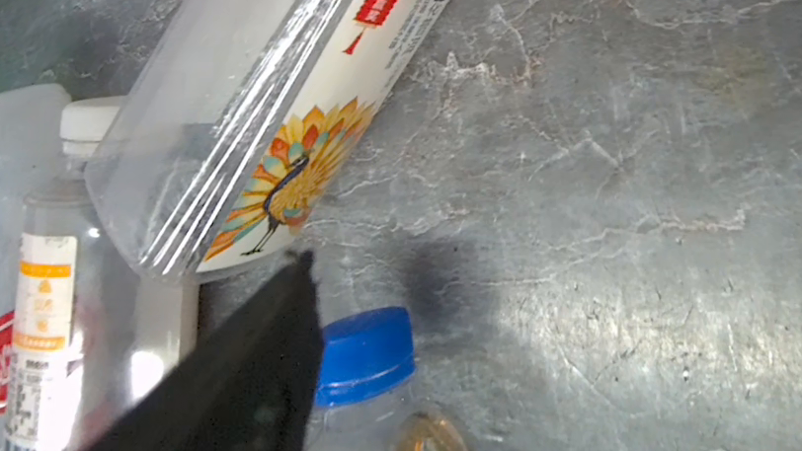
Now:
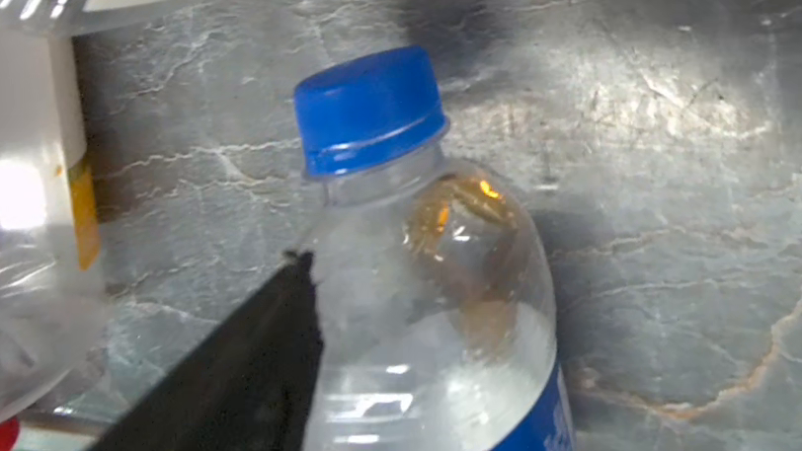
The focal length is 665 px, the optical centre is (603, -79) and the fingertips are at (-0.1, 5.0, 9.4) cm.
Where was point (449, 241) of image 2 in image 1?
out of view
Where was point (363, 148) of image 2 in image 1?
[353, 386]
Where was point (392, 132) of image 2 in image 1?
[374, 375]
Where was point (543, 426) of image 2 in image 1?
out of view
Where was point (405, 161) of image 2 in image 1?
[381, 399]
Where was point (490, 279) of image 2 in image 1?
out of view
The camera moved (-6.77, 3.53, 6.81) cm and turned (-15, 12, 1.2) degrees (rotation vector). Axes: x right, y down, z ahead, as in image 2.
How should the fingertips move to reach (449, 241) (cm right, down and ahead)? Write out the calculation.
Match in image 1: out of view, so can't triangulate
Estimated depth ≈ 14.2 cm
Right of the camera ≈ -3.3 cm
Down from the camera ≈ 6.4 cm
Offset = (right, down, depth) − fingertips = (-3.3, 6.4, 14.2) − (-0.1, 5.0, 9.4) = (-3.2, 1.4, 4.8) cm
Would closing now pinch that exact spot? no
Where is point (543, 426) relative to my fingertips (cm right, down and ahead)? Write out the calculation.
Match in image 1: out of view, so can't triangulate
Estimated depth ≈ 14.1 cm
Right of the camera ≈ -1.3 cm
Down from the camera ≈ 10.1 cm
Offset = (right, down, depth) − fingertips = (-1.3, 10.1, 14.1) − (-0.1, 5.0, 9.4) = (-1.2, 5.1, 4.7) cm
Would closing now pinch that exact spot? no
